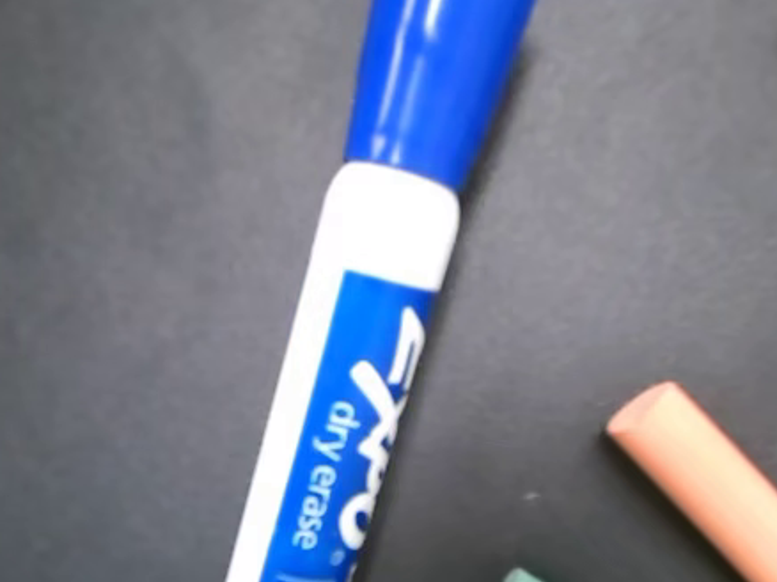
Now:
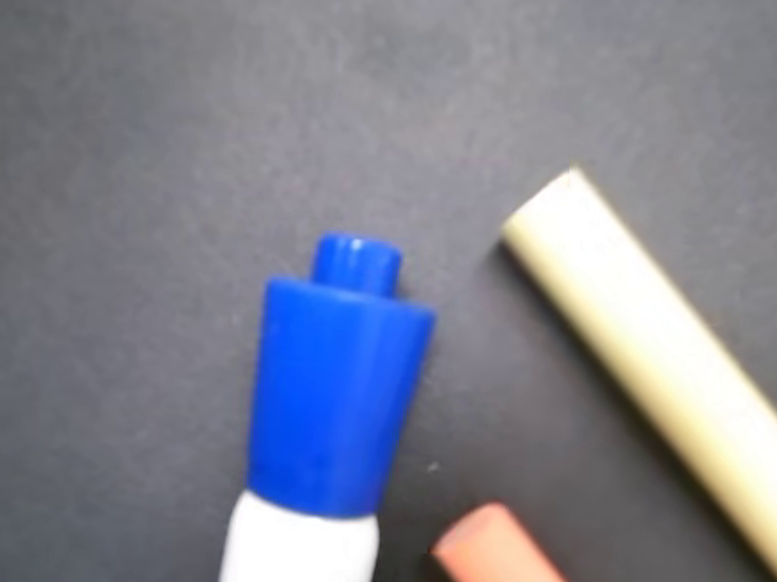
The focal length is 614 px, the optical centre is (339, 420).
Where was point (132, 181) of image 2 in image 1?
out of view
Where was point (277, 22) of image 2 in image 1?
out of view
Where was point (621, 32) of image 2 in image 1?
out of view
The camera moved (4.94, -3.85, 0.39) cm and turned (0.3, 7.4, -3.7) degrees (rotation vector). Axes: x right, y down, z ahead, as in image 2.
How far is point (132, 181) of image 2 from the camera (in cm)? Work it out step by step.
Same point in image 1: out of view, so can't triangulate
Depth by eye ≈ 7.7 cm
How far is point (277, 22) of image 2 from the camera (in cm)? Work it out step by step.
Same point in image 1: out of view, so can't triangulate
Depth by eye ≈ 7.1 cm
